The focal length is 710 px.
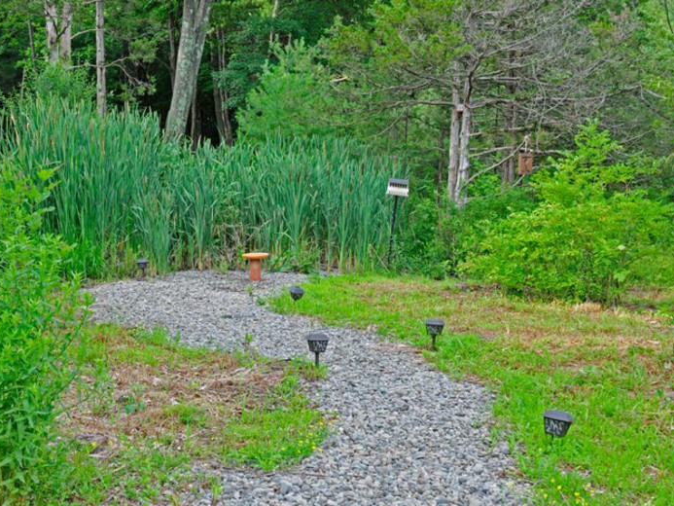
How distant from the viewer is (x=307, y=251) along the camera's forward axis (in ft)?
26.3

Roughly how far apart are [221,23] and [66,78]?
8261mm

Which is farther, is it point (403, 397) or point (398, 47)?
point (398, 47)

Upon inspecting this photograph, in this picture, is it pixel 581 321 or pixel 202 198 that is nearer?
pixel 581 321

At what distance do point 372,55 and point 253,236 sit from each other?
120 inches

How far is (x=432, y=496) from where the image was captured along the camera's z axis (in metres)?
2.85

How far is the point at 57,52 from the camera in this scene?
602 inches

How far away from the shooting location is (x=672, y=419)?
11.4 ft

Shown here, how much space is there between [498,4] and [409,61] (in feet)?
4.24

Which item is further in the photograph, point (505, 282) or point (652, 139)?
point (652, 139)

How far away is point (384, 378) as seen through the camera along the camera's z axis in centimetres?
430

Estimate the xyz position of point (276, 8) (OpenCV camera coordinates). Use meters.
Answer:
(-1.67, -6.76, 19.58)

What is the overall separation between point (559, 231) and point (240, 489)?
443 centimetres

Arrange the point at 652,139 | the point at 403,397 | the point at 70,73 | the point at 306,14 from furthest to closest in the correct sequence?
1. the point at 306,14
2. the point at 70,73
3. the point at 652,139
4. the point at 403,397

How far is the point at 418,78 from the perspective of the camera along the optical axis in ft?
29.5

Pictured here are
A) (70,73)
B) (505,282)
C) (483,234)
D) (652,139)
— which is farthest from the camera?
(70,73)

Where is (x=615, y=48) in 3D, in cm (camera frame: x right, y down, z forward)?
(341, -251, 873)

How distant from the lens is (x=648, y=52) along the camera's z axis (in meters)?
7.78

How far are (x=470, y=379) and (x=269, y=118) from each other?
7162 millimetres

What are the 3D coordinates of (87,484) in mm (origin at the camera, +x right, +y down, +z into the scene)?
(-945, 873, 2672)

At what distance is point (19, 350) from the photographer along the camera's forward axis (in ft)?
7.55

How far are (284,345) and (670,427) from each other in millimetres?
2490

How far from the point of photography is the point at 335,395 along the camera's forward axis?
156 inches
